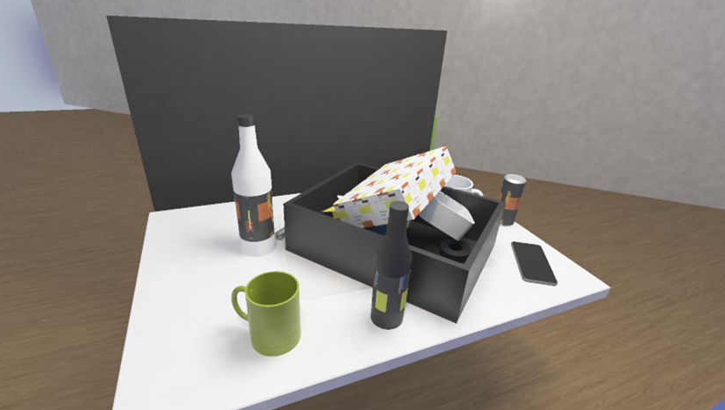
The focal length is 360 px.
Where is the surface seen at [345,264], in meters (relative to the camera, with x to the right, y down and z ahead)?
(-0.036, 0.121, 0.746)

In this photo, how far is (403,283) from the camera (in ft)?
1.955

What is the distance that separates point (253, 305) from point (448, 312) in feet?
1.117

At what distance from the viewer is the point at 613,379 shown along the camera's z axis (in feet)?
4.501

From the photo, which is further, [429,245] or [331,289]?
[429,245]

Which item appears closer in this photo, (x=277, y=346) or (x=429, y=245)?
(x=277, y=346)

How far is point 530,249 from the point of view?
0.870 m

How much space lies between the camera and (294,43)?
101.8 centimetres

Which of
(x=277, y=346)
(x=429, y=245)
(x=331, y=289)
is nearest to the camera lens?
(x=277, y=346)

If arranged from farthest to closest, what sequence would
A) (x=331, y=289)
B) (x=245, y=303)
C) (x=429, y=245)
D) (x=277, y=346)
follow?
(x=429, y=245), (x=331, y=289), (x=245, y=303), (x=277, y=346)

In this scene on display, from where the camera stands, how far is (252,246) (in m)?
0.787

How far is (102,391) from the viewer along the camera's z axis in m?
1.232

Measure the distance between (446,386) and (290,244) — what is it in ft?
2.904

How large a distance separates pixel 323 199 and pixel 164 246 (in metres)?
0.368

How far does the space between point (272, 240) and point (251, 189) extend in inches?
5.63

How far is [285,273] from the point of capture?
0.596 meters

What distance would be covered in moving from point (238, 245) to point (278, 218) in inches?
5.60

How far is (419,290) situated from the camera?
0.672m

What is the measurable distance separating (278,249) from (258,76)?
0.508 metres

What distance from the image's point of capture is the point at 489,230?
720 millimetres

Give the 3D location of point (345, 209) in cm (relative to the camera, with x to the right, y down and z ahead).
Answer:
(-3.5, 0.9, 73.0)

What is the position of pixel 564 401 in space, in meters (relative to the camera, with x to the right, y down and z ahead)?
(0.712, 0.694, 1.283)
